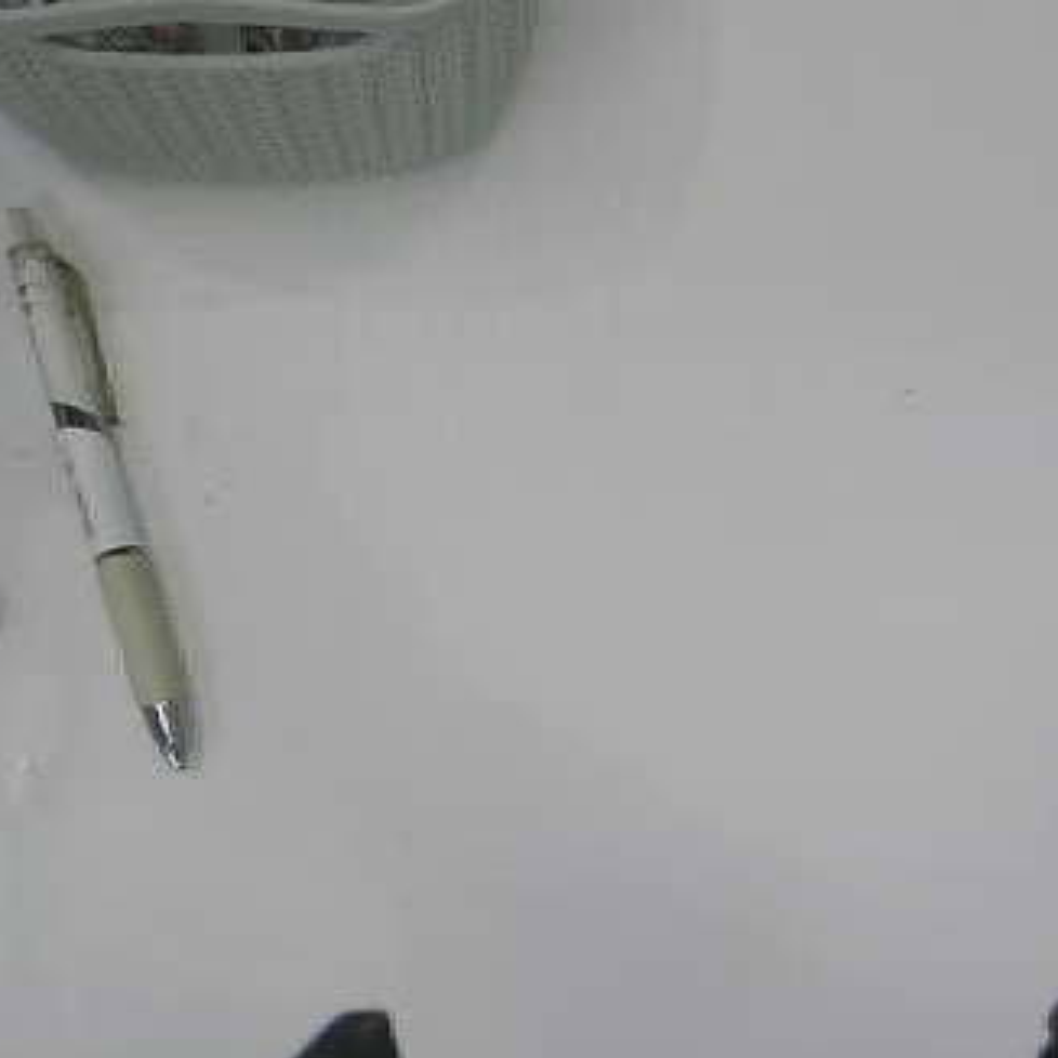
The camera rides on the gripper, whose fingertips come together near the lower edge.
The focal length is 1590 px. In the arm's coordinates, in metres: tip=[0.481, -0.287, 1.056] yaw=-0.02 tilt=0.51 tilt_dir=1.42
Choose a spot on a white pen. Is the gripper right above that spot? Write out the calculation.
White pen: at (50, 283)
Where the gripper would land: (616, 902)
Error right in the picture ≈ -0.141 m
Error up in the picture ≈ 0.157 m
Picture right, in the arm's axes = (cos(yaw), sin(yaw)) = (cos(-0.02), sin(-0.02)) = (1.000, -0.020)
Picture up, in the arm's axes = (-sin(yaw), cos(yaw)) = (0.020, 1.000)
Move = error right · picture right + error up · picture up = -0.141 · (1.000, -0.020) + 0.157 · (0.020, 1.000) = (-0.138, 0.160) m
Goal = tip + move = (0.481, -0.287) + (-0.138, 0.160) = (0.343, -0.127) m
Distance to move = √((-0.138)² + 0.160²) = 0.211 m
Lined up (within 0.02 m)? 0.211 ≥ 0.02, so no
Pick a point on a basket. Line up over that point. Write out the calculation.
Basket: at (394, 98)
Where the gripper would land: (616, 902)
Error right in the picture ≈ -0.052 m
Error up in the picture ≈ 0.189 m
Picture right, in the arm's axes = (cos(yaw), sin(yaw)) = (cos(-0.02), sin(-0.02)) = (1.000, -0.020)
Picture up, in the arm's axes = (-sin(yaw), cos(yaw)) = (0.020, 1.000)
Move = error right · picture right + error up · picture up = -0.052 · (1.000, -0.020) + 0.189 · (0.020, 1.000) = (-0.048, 0.190) m
Goal = tip + move = (0.481, -0.287) + (-0.048, 0.190) = (0.433, -0.097) m
Distance to move = √((-0.048)² + 0.190²) = 0.196 m
Already lined up (within 0.02 m)? 0.196 ≥ 0.02, so no
